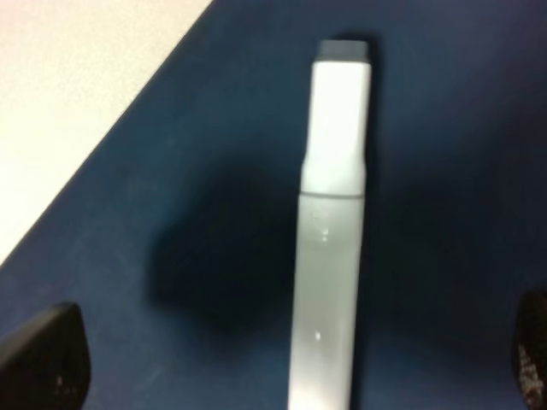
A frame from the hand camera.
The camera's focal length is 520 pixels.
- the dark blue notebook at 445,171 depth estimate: 15.6 cm
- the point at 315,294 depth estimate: 15.3 cm
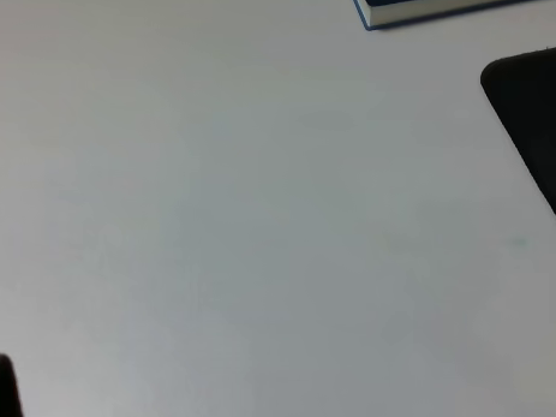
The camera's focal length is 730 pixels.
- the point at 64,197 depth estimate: 43.7 cm
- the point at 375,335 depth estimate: 38.3 cm
